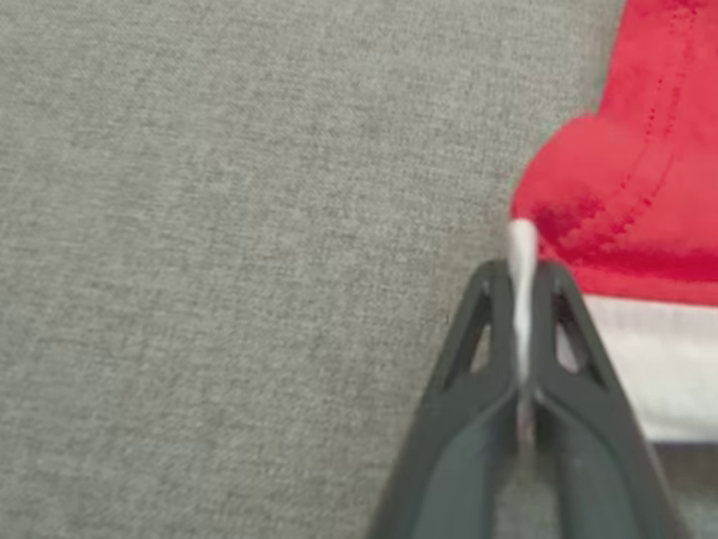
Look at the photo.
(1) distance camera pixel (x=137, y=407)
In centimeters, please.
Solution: ~12.9 cm
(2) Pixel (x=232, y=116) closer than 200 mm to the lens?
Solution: yes
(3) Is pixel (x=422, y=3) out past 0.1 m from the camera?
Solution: yes
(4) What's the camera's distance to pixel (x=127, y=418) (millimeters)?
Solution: ~128 mm
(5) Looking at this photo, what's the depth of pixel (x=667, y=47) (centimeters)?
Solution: ~16.0 cm
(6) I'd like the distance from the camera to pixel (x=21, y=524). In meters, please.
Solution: ~0.122 m
